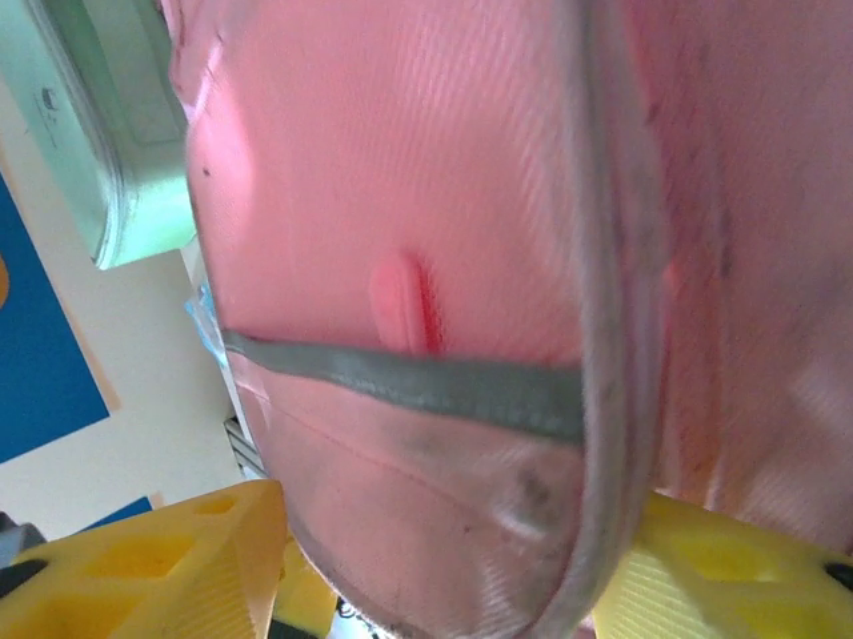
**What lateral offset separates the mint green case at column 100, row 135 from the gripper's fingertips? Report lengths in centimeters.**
Left by 23.2 cm

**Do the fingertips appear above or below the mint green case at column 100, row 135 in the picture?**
Below

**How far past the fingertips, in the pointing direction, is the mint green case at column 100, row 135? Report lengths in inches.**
Approx. 12.4 in

